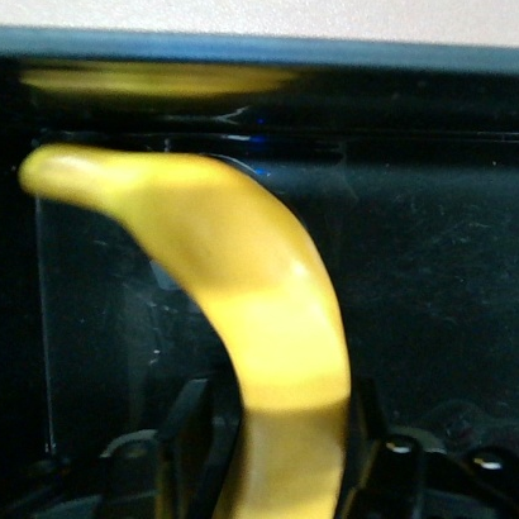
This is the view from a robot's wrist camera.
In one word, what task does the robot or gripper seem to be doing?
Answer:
Grasping
What's the sideways correction so the jaws line up with the yellow banana at (260, 304)? [inches]
Answer:
0.2 inches left.
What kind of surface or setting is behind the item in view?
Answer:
A shiny black surface
What depth does the camera see the yellow banana at (260, 304) at? [inches]
Answer:
5.3 inches.
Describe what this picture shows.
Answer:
A curved yellow banana lies between the dark fingers of a gripper, in front of a glossy black surface with a pale strip along the top.
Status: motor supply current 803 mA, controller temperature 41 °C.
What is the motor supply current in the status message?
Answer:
803 mA
